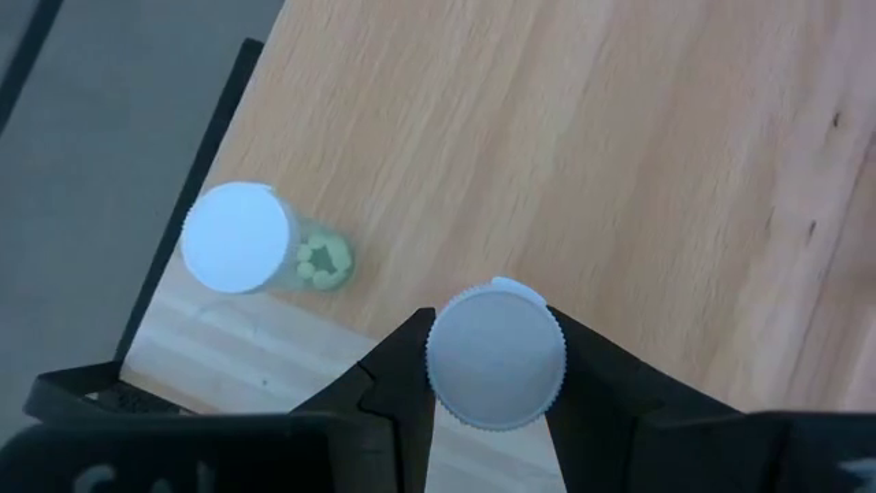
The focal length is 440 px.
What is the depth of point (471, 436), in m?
0.150
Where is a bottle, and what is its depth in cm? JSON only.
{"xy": [256, 248], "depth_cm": 10.1}
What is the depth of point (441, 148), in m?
0.161
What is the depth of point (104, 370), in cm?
16.0
